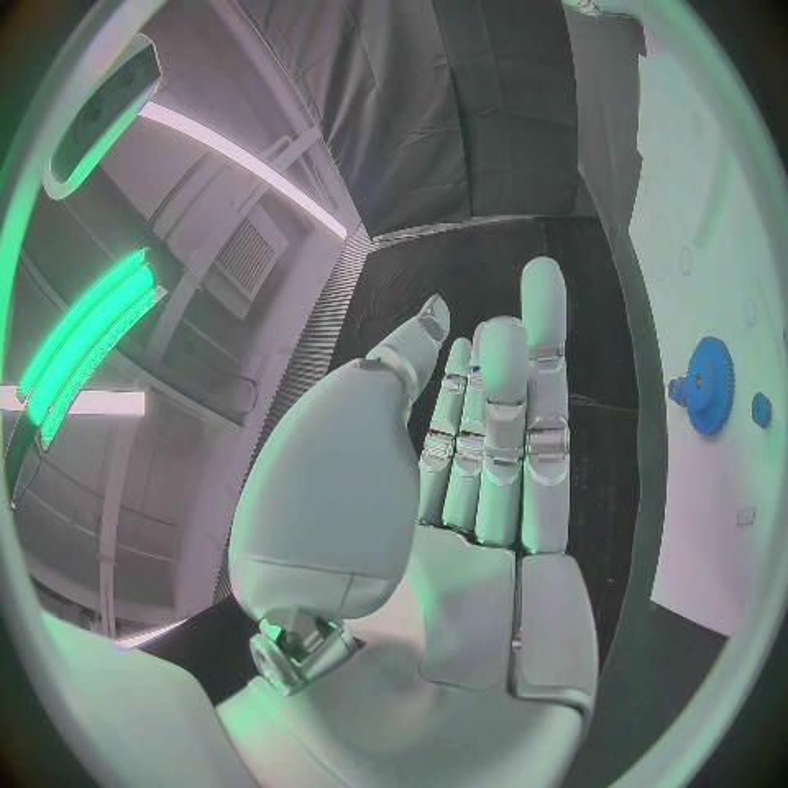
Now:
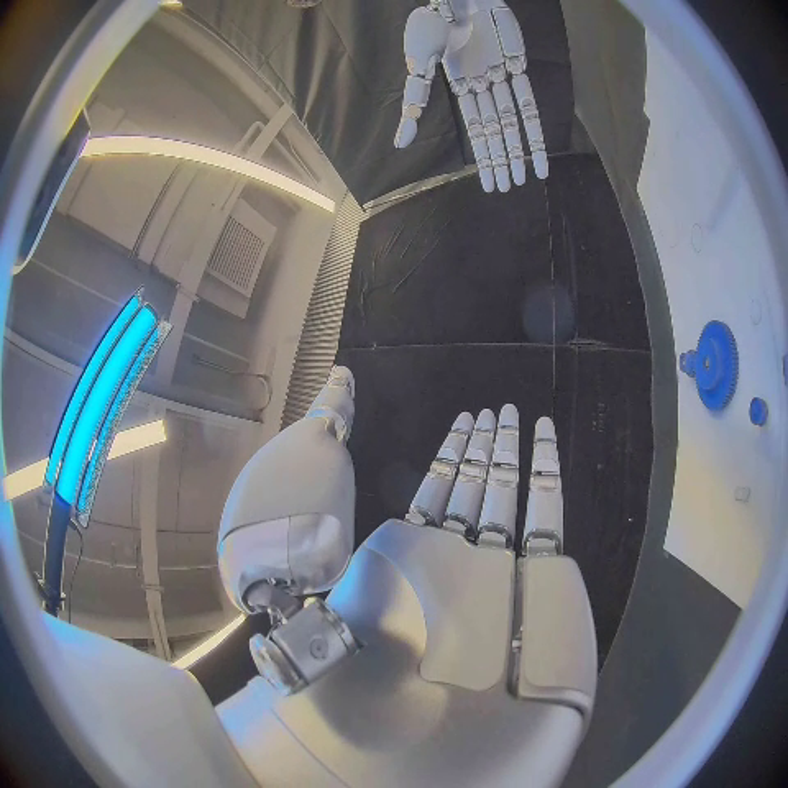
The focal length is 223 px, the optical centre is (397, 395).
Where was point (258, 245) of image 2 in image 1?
[268, 253]
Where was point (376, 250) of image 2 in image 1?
[378, 282]
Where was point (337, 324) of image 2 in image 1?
[331, 344]
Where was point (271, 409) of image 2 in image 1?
[254, 416]
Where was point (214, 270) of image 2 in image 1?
[222, 265]
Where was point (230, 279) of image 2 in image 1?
[236, 279]
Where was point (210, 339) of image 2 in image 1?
[207, 331]
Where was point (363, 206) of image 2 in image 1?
[373, 238]
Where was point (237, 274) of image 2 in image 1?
[243, 276]
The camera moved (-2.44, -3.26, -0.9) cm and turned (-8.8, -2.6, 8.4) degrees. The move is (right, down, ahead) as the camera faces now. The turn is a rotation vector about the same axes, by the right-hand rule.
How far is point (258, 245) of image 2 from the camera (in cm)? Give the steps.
In image 1: (268, 253)
Lens distortion: too large to triangulate
Depth ~ 132.0 cm
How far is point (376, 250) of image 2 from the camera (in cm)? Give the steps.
In image 1: (378, 282)
Lens distortion: too large to triangulate
Depth ~ 103.1 cm
